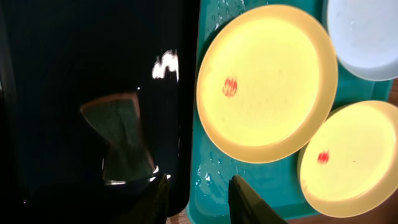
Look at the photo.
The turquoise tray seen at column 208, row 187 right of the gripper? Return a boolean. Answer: True
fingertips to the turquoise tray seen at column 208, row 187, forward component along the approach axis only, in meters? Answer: 0.131 meters or so.
